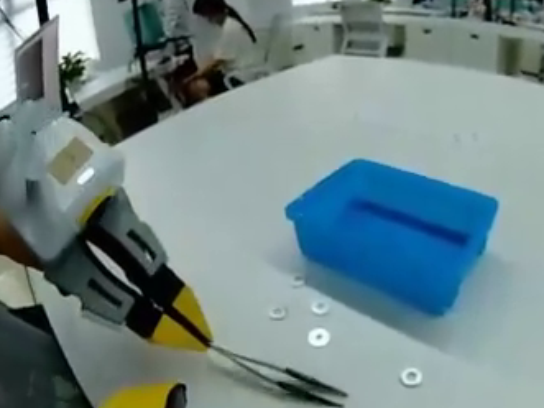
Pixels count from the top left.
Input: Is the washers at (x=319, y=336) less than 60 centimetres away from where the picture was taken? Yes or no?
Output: Yes.
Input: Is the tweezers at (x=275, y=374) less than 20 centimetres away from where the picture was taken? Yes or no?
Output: No.
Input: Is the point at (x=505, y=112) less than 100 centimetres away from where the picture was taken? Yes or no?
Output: Yes.
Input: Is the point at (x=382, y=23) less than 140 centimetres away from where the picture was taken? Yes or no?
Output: No.
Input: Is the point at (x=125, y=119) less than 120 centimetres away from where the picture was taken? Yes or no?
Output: No.
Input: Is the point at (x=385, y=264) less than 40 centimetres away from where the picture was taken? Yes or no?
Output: Yes.
